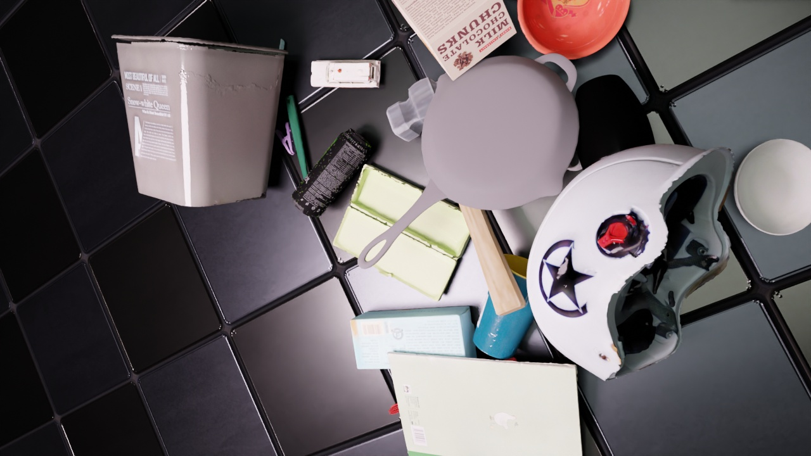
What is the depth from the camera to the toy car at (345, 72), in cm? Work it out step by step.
Edges: (311, 73), (380, 73)
Physical span across the view: about 10.0 cm
Span in pixels = 380 - 311 = 69 px
Focal length: about 580 px
Distance = focal length * physical span / span in pixels = 580 * 10.0 / 69 = 84.1 cm
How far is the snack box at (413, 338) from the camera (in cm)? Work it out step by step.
Edges: (352, 342), (473, 331)
Physical span across the view: about 17.3 cm
Span in pixels = sqrt((473 - 352)^2 + (342 - 331)^2) = 121 px
Distance = focal length * physical span / span in pixels = 580 * 17.3 / 121 = 82.9 cm
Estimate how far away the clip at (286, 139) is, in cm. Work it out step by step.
Edges: (286, 121), (293, 156)
Physical span across the view: about 5.4 cm
Span in pixels = sqrt((293 - 286)^2 + (156 - 121)^2) = 36 px
Distance = focal length * physical span / span in pixels = 580 * 5.4 / 36 = 87.0 cm
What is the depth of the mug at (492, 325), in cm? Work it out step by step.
Edges: (526, 258), (487, 355)
Physical span across the view: about 13.6 cm
Span in pixels = sqrt((526 - 487)^2 + (355 - 258)^2) = 105 px
Distance = focal length * physical span / span in pixels = 580 * 13.6 / 105 = 75.1 cm
